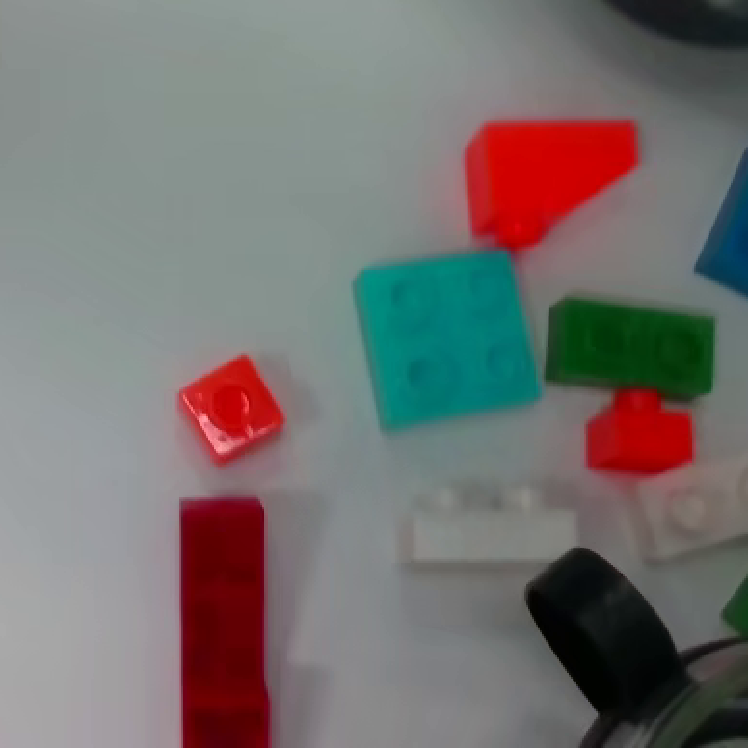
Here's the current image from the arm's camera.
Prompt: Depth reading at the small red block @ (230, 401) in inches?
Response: 8.7 inches

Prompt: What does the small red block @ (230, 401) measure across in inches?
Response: 0.6 inches

